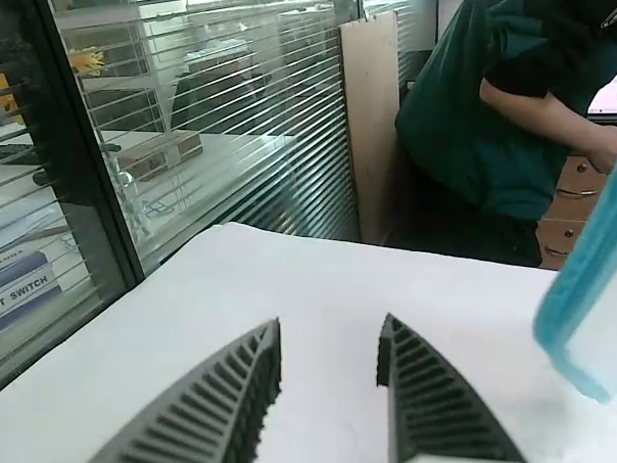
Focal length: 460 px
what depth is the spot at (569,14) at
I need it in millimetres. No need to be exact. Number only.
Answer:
634
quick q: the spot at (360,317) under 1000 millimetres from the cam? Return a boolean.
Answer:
True
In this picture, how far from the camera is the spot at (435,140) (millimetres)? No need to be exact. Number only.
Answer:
912
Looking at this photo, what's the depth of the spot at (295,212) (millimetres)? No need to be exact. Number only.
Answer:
1138
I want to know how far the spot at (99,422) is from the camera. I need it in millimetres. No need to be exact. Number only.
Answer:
461
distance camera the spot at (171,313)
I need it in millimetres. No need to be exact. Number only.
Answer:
609
